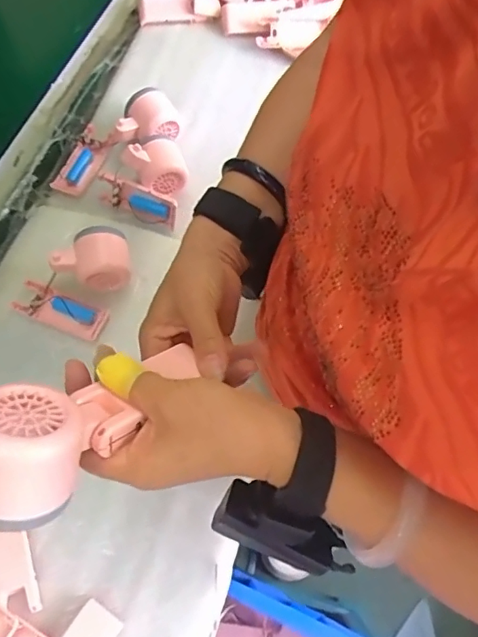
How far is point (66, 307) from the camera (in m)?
0.544
